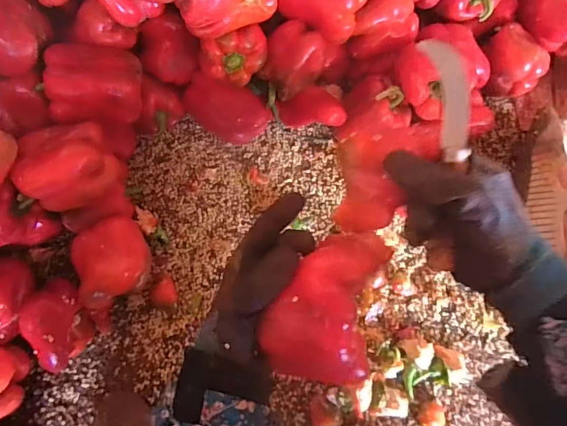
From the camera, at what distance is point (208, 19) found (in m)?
0.42

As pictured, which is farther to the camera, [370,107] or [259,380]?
[370,107]

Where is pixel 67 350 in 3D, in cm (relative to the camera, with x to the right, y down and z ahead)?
(-25.9, 16.2, 48.6)

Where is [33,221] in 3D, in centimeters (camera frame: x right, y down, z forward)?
(-30.8, 1.1, 47.5)

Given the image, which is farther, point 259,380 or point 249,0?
point 249,0

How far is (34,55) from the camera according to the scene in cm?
44.2

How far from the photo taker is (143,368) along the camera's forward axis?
542 millimetres

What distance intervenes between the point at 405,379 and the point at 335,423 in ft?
0.34

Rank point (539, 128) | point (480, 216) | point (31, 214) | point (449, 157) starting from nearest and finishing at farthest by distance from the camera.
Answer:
point (480, 216) → point (449, 157) → point (31, 214) → point (539, 128)

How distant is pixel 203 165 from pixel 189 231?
9.8cm

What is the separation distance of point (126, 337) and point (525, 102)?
0.70 metres

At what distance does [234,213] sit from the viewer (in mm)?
598

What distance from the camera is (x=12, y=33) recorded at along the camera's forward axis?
0.42 metres

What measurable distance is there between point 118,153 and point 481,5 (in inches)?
22.76

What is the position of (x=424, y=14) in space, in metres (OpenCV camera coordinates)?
(0.224, -0.326, 0.678)

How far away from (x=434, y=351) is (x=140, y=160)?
1.521 feet

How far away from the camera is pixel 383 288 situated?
60.8 cm

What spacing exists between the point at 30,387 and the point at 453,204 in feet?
1.77

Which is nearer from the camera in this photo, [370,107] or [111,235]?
[111,235]

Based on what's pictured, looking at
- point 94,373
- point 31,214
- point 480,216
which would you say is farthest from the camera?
point 94,373

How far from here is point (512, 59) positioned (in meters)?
0.65

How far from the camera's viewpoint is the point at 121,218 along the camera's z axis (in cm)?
50.1

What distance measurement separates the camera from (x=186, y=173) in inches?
23.43
